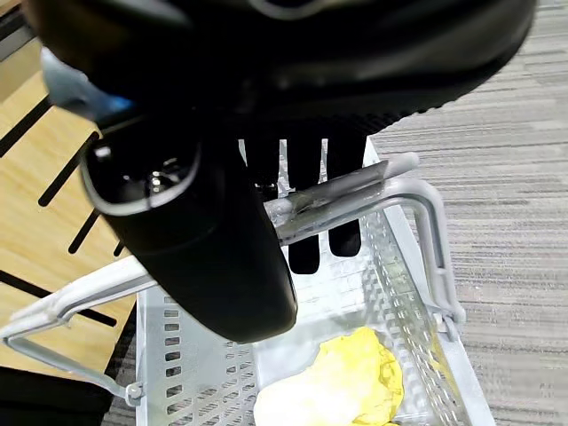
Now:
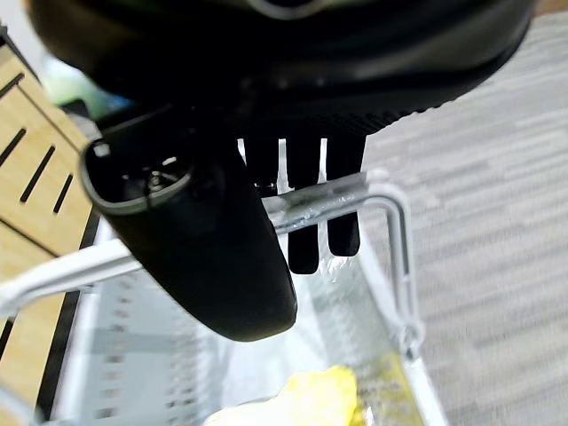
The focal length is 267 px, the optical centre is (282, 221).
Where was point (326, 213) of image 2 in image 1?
moved
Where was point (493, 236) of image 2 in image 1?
out of view
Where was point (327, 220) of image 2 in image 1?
moved
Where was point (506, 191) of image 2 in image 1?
out of view
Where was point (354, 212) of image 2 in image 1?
moved
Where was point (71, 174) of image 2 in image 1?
hidden
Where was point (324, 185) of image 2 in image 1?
moved
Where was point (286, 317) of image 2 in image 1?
on the gripper
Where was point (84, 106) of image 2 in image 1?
on the gripper
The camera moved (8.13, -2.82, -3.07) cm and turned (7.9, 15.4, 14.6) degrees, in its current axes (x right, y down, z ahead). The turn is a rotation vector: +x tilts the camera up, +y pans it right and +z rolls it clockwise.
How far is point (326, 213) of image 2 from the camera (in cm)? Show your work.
Match in image 1: it moved, so can't triangulate
Estimated depth ≈ 10.4 cm
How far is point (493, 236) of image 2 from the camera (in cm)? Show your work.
Match in image 1: out of view, so can't triangulate
Estimated depth ≈ 69.2 cm
